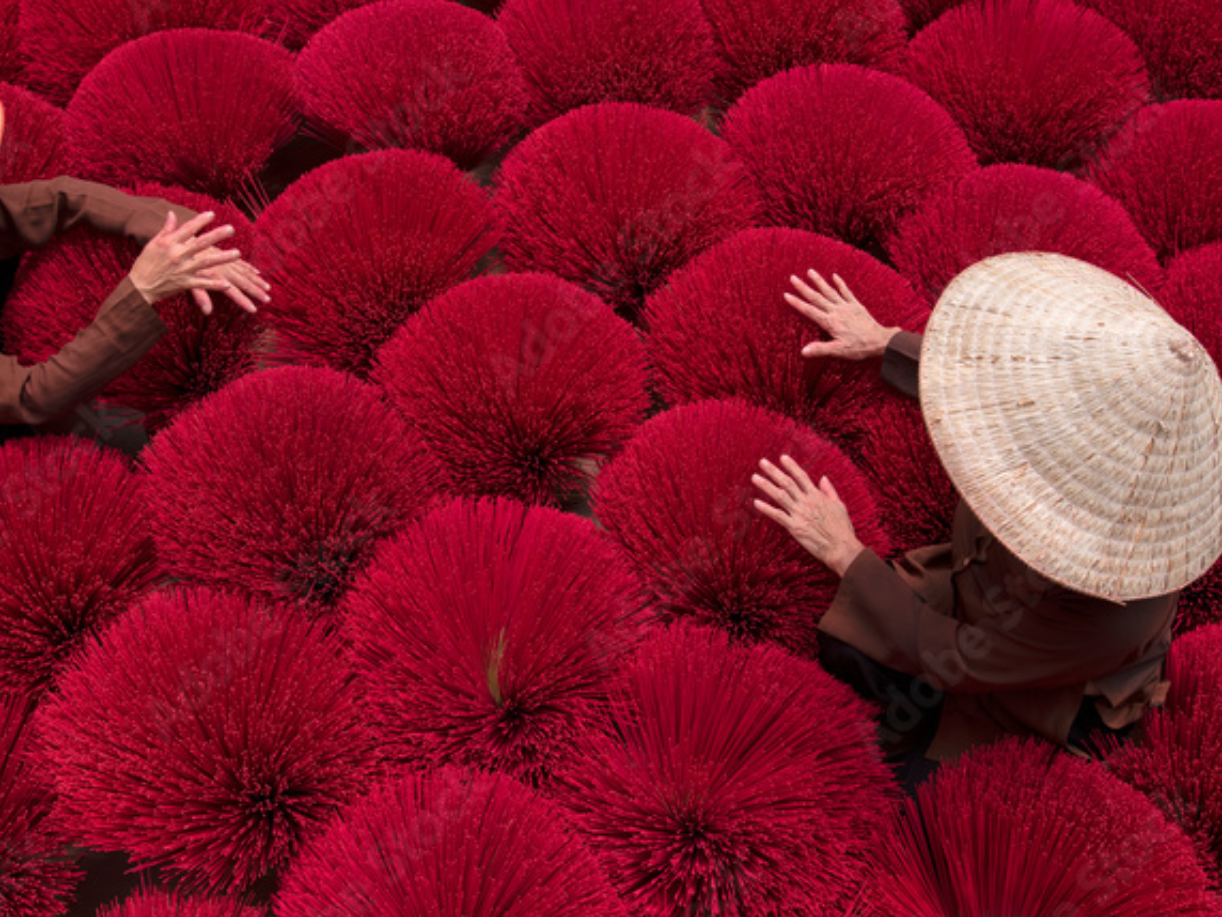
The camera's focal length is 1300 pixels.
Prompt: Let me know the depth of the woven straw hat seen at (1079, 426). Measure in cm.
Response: 135.8 cm

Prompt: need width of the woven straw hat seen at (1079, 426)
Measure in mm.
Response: 406 mm

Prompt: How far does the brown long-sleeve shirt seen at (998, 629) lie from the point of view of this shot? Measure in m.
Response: 1.491 m

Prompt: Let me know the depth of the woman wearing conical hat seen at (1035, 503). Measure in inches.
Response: 54.3 in

